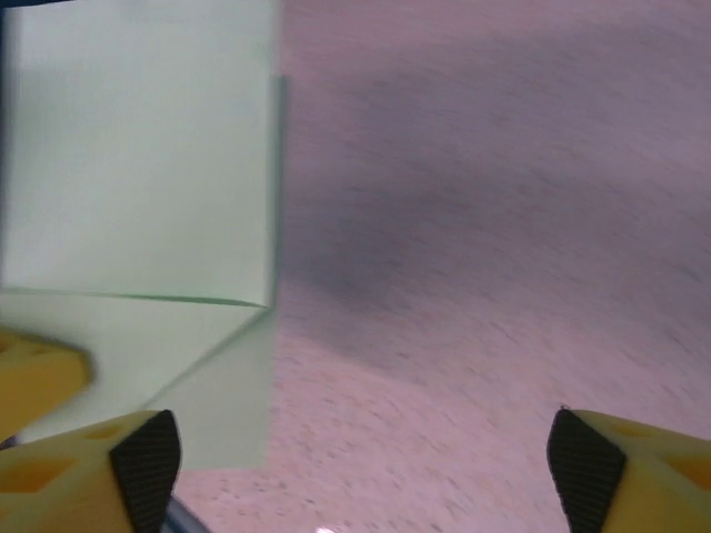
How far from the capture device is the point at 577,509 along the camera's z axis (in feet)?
0.273

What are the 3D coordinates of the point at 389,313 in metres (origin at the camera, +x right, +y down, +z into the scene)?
(0.025, 0.033, 0.334)

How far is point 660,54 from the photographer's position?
29.4 centimetres

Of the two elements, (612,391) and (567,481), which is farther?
(612,391)

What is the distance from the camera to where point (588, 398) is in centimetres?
24.7

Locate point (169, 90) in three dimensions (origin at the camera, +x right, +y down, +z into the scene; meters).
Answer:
(-0.064, -0.062, 0.147)

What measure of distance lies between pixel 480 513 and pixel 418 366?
0.097m

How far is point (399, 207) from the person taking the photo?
36.5cm

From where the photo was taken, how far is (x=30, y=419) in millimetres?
148

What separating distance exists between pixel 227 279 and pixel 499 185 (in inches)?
9.27

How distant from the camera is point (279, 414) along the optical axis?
0.355 m

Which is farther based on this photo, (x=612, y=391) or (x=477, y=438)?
(x=477, y=438)

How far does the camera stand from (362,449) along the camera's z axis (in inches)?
12.09

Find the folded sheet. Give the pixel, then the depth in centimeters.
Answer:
(139, 156), 14.9 centimeters

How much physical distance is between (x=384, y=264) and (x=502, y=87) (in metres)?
0.174

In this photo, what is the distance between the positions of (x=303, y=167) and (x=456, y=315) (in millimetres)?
234

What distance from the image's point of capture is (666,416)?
225mm

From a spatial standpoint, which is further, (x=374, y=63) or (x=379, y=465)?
(x=374, y=63)
